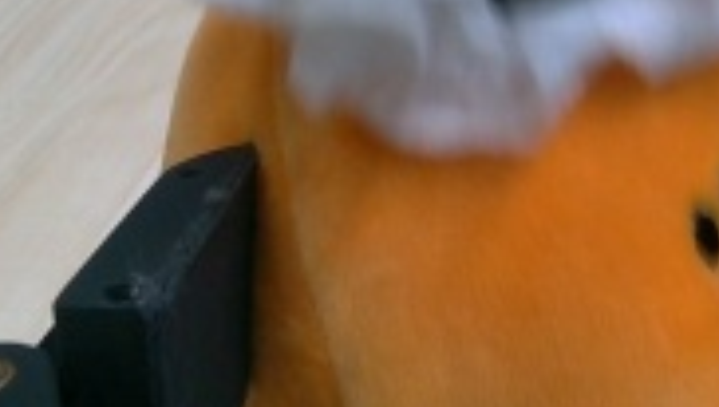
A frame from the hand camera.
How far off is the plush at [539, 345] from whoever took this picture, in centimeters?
The camera is 7.7 cm from the plush at [539, 345].
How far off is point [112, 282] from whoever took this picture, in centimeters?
The camera is 7.0 cm from point [112, 282].
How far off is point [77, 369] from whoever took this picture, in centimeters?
The camera is 6.9 cm from point [77, 369].
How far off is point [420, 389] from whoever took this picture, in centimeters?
The camera is 8.4 cm from point [420, 389].
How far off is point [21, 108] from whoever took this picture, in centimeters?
The camera is 23.5 cm from point [21, 108].
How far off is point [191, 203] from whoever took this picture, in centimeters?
The camera is 8.2 cm from point [191, 203].
